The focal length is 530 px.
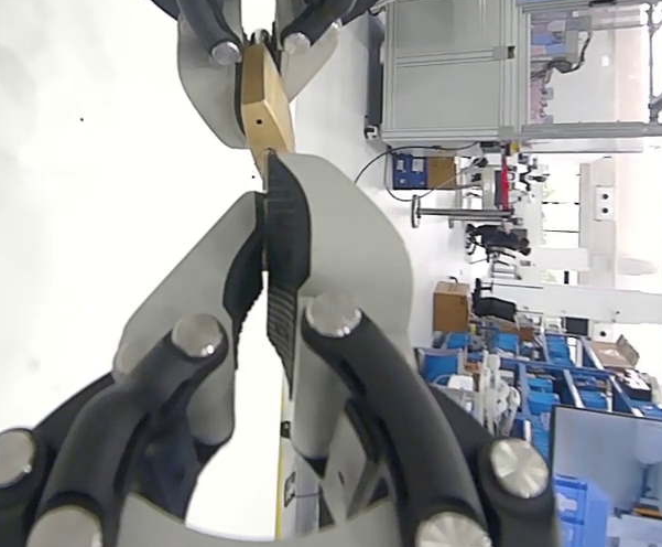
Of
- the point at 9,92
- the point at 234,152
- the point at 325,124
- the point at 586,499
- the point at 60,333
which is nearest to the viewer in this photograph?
the point at 9,92

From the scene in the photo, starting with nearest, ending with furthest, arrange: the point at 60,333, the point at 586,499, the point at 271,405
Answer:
the point at 60,333 < the point at 271,405 < the point at 586,499

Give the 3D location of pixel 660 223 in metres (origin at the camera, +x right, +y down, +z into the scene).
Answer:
(3.405, -0.549, 5.900)

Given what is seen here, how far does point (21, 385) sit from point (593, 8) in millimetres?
3036

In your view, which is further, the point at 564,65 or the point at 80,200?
the point at 564,65

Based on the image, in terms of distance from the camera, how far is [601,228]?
6.072 meters

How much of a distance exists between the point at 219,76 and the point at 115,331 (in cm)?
18.6

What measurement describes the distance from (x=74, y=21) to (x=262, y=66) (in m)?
0.148

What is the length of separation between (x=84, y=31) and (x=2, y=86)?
0.207 feet

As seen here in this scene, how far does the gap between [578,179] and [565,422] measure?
4682 mm

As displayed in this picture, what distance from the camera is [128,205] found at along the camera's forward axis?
0.298m

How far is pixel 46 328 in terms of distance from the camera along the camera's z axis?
0.252m

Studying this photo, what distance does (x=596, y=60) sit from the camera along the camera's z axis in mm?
2719

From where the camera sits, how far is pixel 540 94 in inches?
109.30

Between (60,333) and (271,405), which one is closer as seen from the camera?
(60,333)

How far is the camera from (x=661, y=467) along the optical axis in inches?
75.10

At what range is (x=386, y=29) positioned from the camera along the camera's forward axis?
2.816 m

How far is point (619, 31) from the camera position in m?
2.680

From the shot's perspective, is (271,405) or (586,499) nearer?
(271,405)

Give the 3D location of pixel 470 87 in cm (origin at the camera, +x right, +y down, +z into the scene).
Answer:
(73.2, -94.3, 269.1)

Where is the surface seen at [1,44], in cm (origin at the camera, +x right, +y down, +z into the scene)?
(-14.6, -10.2, 20.7)

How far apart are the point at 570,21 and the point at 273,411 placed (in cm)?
286.9

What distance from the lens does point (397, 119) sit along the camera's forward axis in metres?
2.872
